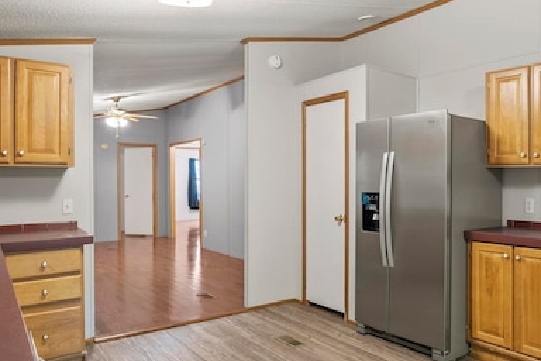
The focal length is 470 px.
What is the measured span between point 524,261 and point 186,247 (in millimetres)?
6716

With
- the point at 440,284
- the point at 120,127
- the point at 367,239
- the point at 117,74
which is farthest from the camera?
the point at 120,127

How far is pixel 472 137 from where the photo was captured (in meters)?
3.18

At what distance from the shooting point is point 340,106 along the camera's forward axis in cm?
419

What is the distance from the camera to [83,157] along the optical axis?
4.03 metres

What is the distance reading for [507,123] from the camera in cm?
306

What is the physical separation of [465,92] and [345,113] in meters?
1.03

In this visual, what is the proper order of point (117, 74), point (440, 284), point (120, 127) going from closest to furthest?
point (440, 284), point (117, 74), point (120, 127)

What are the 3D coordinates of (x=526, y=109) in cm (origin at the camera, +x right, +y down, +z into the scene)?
(169, -47, 293)

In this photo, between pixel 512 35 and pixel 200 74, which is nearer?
pixel 512 35

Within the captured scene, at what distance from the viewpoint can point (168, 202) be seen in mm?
9994

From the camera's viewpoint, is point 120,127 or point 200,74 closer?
point 200,74

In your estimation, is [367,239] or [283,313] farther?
[283,313]

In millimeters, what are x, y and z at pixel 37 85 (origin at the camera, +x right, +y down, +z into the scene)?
(-1642, -680, 3601)

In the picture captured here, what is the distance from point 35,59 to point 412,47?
10.2ft

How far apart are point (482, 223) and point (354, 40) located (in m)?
2.49

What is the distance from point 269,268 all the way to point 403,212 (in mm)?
1786

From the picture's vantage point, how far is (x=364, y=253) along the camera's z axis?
3.77 meters

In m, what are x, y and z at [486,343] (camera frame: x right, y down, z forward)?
(1.48, 1.11, 3.07)

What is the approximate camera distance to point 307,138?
4662 millimetres

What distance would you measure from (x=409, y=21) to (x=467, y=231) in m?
2.07

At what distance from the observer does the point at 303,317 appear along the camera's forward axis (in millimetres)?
4329

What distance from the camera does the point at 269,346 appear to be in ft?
12.0
